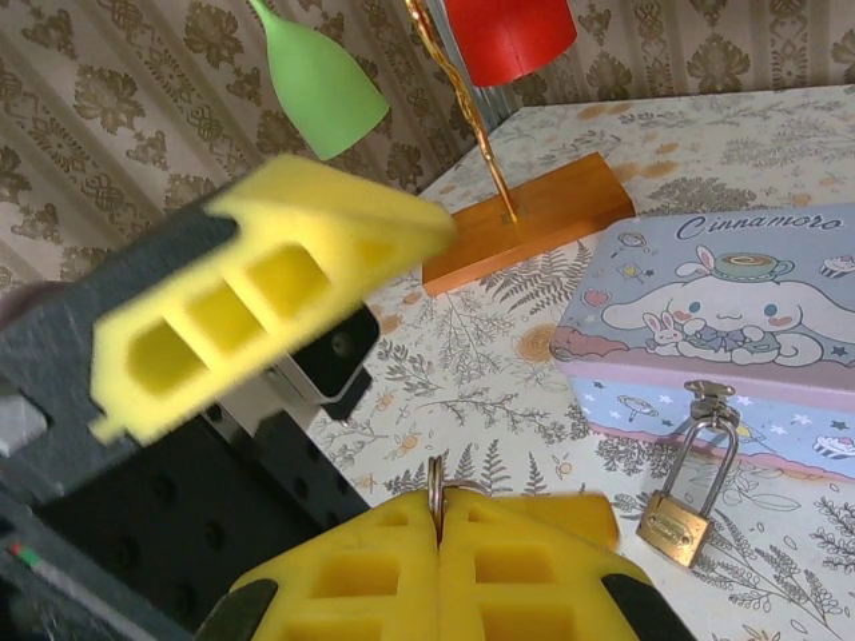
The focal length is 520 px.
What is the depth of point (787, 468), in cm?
26.7
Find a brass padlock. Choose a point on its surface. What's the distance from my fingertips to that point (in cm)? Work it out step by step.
Where the fingertips would meet: at (438, 518), depth ≈ 9.3 cm
Brass padlock: at (672, 526), depth ≈ 25.7 cm
Ahead = object depth - fingertip depth = 25.7 - 9.3 = 16.4 cm
Right of the fingertips ≈ 11.9 cm
Down from the fingertips ≈ 6.7 cm
Total distance = √(ahead² + right² + down²) = √(16.4² + 11.9² + 6.7²) = 21.3 cm
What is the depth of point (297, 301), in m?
0.082
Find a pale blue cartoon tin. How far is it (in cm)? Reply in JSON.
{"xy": [735, 299], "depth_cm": 26.8}
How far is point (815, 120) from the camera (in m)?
0.463
